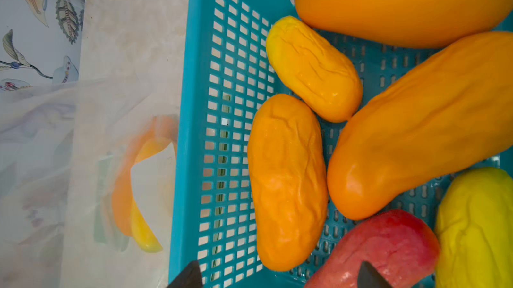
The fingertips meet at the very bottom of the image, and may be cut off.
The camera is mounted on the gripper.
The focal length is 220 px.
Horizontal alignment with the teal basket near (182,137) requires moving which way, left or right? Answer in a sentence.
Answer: In this image, the teal basket near (182,137) sits on the gripper's left.
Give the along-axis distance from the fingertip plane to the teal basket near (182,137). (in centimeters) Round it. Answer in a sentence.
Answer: Along the gripper's pointing direction, the teal basket near (182,137) lies ahead of the fingertips by 9 centimeters.
